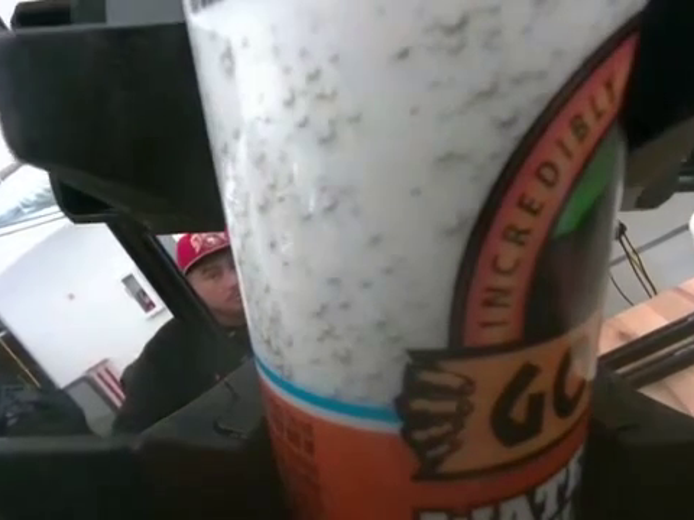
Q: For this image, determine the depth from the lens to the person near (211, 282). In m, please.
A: Around 1.213 meters
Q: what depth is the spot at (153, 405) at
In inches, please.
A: Around 45.4 inches
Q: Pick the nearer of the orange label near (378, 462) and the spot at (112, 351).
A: The orange label near (378, 462)
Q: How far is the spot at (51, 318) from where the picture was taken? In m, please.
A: Around 3.763 meters
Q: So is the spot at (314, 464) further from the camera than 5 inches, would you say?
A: Nope
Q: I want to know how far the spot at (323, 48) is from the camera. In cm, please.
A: Around 4.2 centimeters
